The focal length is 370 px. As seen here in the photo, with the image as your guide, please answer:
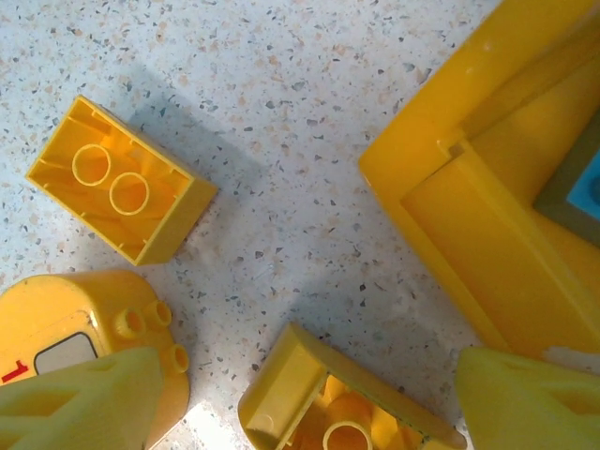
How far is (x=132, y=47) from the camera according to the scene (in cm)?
13.6

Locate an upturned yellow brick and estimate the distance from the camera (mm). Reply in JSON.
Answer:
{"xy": [339, 406], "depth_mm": 103}

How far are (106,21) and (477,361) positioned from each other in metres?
0.17

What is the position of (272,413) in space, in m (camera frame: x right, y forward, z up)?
(-0.008, 0.104, -0.053)

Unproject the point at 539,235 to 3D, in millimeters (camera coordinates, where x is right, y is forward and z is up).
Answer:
(49, 75, -1)

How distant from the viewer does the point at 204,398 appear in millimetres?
127

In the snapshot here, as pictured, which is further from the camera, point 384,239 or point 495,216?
point 384,239

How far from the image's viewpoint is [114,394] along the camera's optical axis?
0.235 feet

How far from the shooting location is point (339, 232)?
12.3 centimetres

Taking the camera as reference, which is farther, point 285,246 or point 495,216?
point 285,246

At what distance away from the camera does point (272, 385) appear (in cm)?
10.6

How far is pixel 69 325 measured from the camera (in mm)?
100

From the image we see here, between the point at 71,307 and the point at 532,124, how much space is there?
147 millimetres

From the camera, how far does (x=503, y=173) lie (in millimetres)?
114

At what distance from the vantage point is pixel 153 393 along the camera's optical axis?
0.296 feet

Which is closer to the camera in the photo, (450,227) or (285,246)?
(450,227)

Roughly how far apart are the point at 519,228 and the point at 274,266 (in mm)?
75

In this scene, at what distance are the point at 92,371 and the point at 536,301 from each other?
9.5 cm
